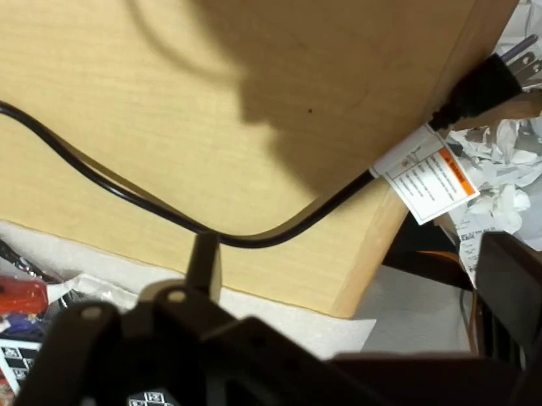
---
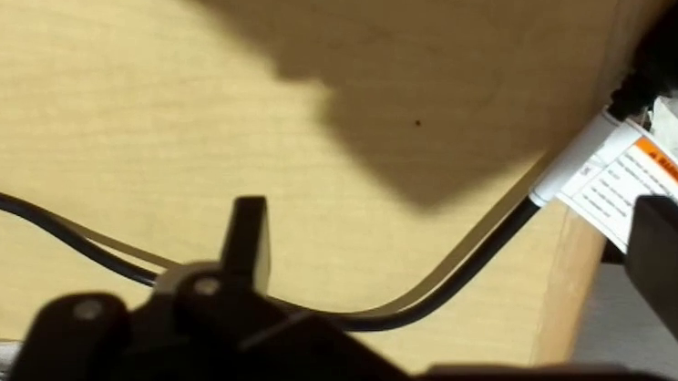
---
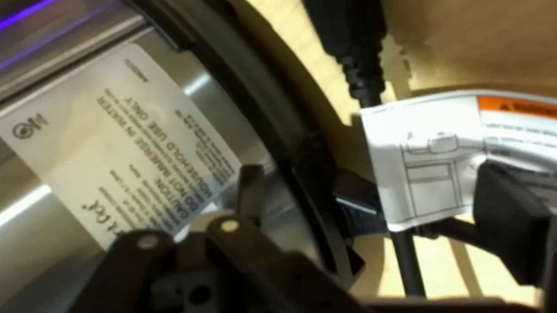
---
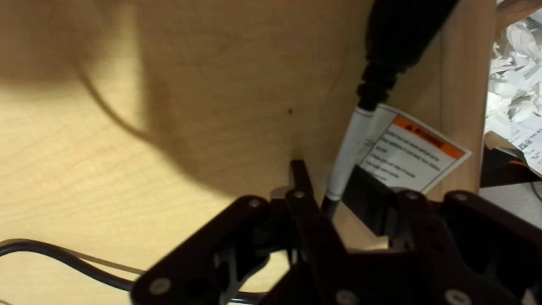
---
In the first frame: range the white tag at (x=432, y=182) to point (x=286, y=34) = 13.7 cm
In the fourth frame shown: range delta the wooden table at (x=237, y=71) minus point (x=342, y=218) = -4.5 cm
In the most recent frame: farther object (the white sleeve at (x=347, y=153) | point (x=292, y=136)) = point (x=292, y=136)
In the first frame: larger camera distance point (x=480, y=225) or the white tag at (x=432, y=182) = point (x=480, y=225)
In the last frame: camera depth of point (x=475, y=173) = 16.6 cm
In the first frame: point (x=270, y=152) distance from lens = 34.3 cm
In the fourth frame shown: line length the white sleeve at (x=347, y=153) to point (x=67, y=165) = 17.5 cm
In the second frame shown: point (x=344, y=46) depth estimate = 27.0 cm
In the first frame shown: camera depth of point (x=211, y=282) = 12.7 cm
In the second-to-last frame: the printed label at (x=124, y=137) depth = 15.9 cm
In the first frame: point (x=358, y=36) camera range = 28.5 cm
